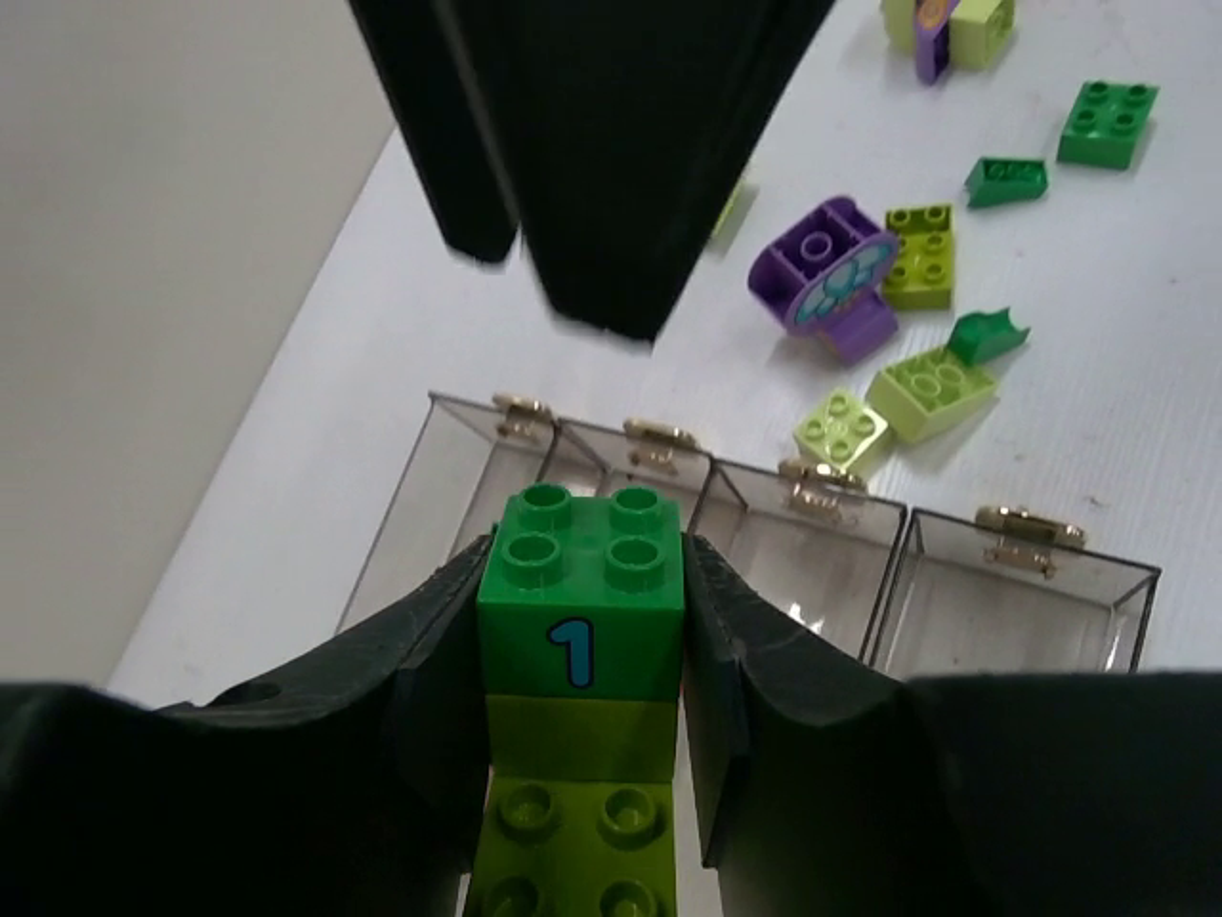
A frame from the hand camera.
Does moving the yellow-green square lego at <927, 392> to the image centre require decreasing its x-coordinate?
1) no 2) yes
2) yes
A rangefinder aimed at the yellow-green square lego at <927, 392> accidentally measured the joined lime brick at <583, 577> instead. Is the resulting reading for the yellow-green square lego at <927, 392> too low or too high?
1) too high 2) too low
2) too low
If the yellow-green square lego at <927, 392> and the joined lime brick at <583, 577> traded places, would the joined lime brick at <583, 577> end up to the left or right of the yellow-green square lego at <927, 392>?
1) left 2) right
2) right
